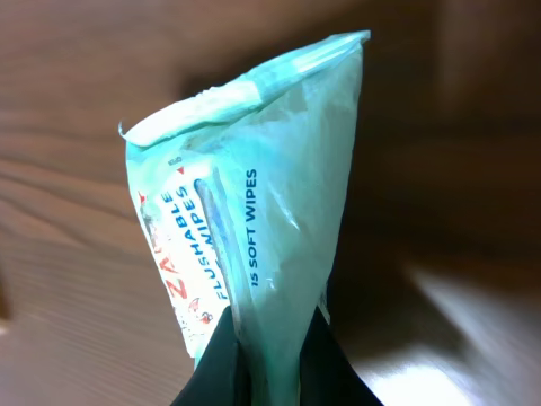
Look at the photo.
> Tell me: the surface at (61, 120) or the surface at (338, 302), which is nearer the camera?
The surface at (338, 302).
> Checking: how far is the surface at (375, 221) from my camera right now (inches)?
About 4.2 in.
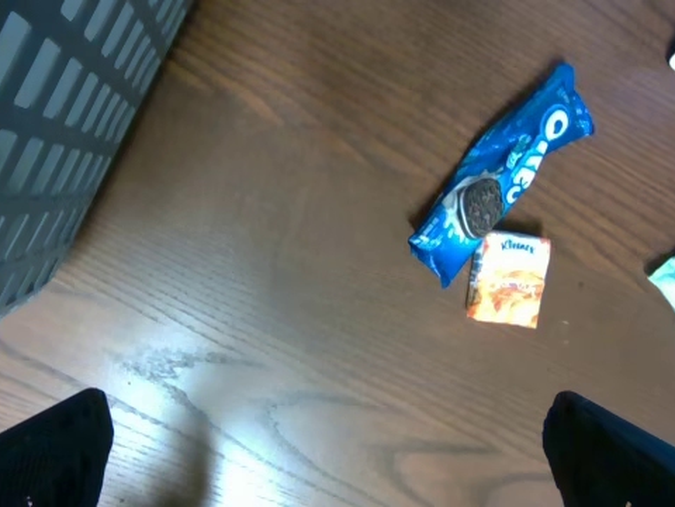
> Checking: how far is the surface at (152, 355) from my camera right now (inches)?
About 14.0 in.
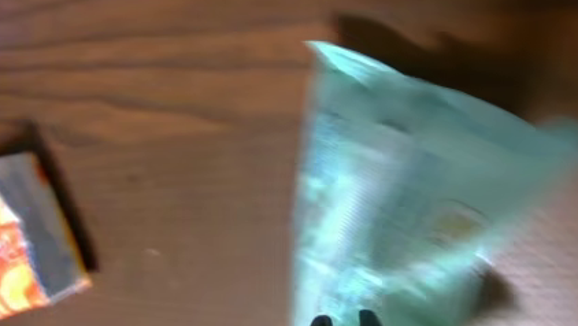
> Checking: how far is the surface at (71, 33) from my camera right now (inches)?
About 8.2 in.
